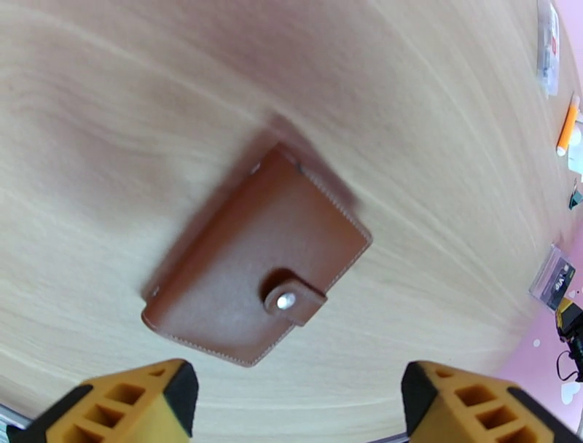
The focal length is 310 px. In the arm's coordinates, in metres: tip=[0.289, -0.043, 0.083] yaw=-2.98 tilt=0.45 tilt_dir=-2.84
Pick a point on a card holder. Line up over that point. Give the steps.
Card holder: pixel (259, 280)
Going straight down, the gripper lands at: (245, 287)
Gap right in the picture ~ 0.006 m
Gap up in the picture ~ 0.002 m
Picture right, in the arm's axes = (cos(yaw), sin(yaw)) = (cos(-2.98), sin(-2.98)) = (-0.987, -0.161)
Picture up, in the arm's axes = (-sin(yaw), cos(yaw)) = (0.161, -0.987)
Move = gap right * picture right + gap up * picture up = 0.006 * (-0.987, -0.161) + 0.002 * (0.161, -0.987) = (-0.006, -0.003) m
Target = tip + move = (0.289, -0.043) + (-0.006, -0.003) = (0.283, -0.046) m
Length of the move = sqrt((-0.006)**2 + (-0.003)**2) = 0.007 m
Lined up already (within 0.02 m)? 0.007 < 0.02, so yes
